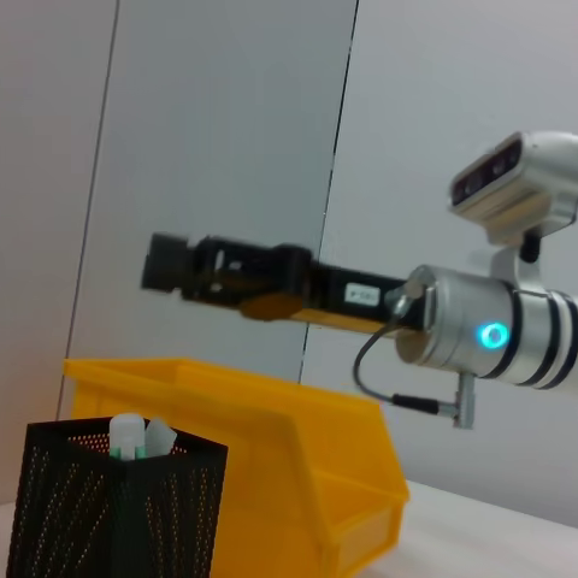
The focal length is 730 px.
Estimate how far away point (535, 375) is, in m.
0.414
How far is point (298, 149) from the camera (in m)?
0.858
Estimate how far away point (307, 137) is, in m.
0.873
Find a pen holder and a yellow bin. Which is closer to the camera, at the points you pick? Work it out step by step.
Pen holder: pixel (96, 514), depth ≈ 32.4 cm
Yellow bin: pixel (316, 490), depth ≈ 41.9 cm
Comparison: 32.4 < 41.9
Answer: pen holder
